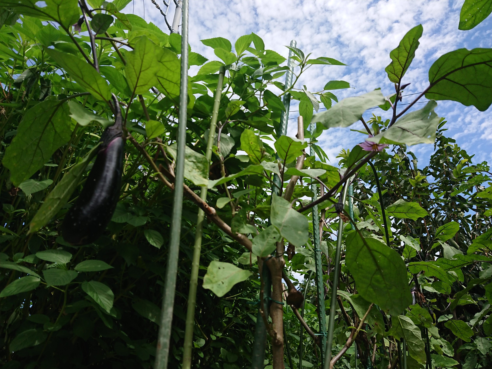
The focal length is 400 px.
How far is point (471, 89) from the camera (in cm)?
59.7
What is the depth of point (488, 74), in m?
0.576
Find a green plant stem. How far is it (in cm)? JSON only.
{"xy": [380, 201], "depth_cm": 88.0}
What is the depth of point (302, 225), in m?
0.564
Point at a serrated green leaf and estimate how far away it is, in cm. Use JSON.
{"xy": [37, 139], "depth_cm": 62.7}
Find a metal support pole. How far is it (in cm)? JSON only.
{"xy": [285, 113], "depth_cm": 90.0}
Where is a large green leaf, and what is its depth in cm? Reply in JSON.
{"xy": [60, 193], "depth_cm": 53.7}
